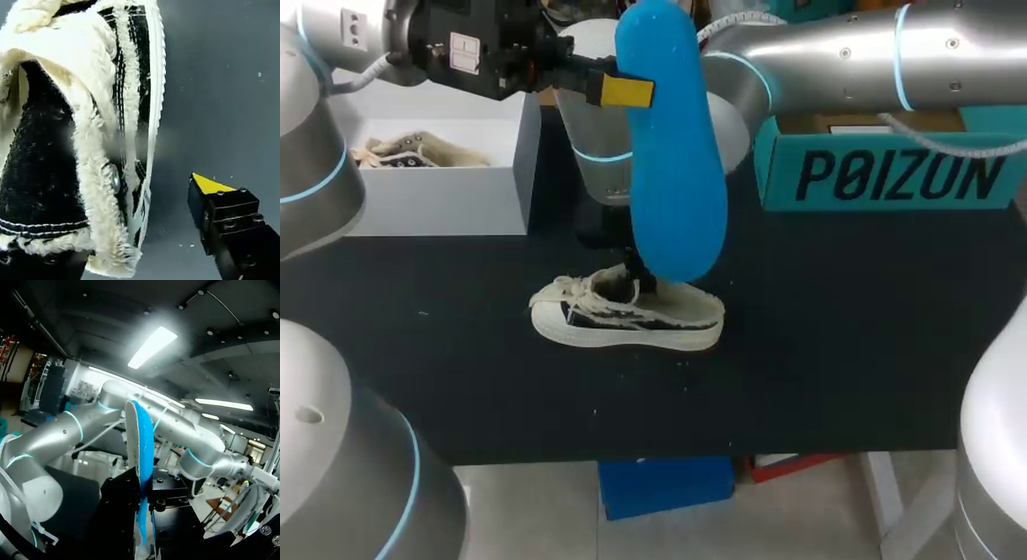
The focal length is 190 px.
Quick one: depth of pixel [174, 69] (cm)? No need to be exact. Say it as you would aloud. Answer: Thirteen centimetres
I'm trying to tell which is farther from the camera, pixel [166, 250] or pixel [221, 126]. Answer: Pixel [166, 250]
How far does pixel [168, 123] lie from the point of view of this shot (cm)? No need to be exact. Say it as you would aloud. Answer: Fourteen centimetres
